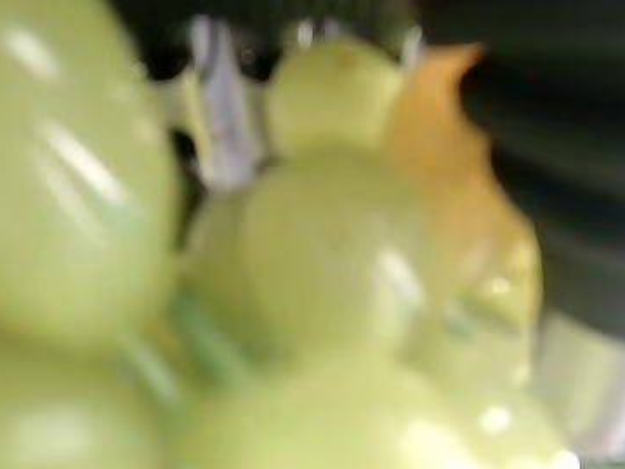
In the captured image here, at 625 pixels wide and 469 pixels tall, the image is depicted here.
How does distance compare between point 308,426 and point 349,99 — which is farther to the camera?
point 349,99

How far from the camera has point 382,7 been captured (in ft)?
0.242

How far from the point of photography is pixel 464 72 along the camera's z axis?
2.59 inches

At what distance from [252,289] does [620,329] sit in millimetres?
47

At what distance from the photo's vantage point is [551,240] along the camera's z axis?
6.2 centimetres

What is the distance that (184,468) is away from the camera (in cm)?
5.7

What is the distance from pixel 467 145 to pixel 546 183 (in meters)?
0.014

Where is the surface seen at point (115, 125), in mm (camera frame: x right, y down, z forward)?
(-20, -10, 59)

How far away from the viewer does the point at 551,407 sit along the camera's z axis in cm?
7.7

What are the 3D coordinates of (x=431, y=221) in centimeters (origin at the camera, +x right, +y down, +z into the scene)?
(1.5, -0.2, 7.1)

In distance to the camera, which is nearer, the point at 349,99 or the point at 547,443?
the point at 547,443

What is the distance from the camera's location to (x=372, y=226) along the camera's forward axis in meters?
0.065

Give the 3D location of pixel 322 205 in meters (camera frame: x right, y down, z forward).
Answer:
(0.001, -0.003, 0.066)

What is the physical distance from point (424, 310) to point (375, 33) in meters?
0.044

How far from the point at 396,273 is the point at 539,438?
0.036 meters

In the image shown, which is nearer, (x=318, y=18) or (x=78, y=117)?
(x=78, y=117)

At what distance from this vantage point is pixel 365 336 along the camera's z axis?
0.062 m

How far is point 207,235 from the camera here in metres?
0.069

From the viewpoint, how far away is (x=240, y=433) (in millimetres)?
58
